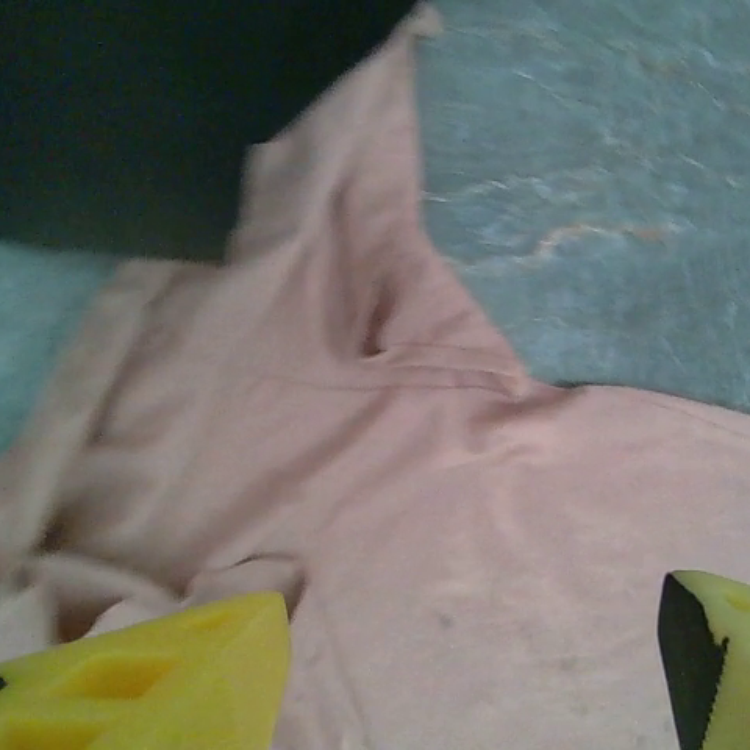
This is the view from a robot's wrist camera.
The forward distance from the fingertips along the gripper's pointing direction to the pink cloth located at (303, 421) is 165 millimeters.
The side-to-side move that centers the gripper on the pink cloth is 74 millimeters left.
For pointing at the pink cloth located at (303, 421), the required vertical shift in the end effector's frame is down.
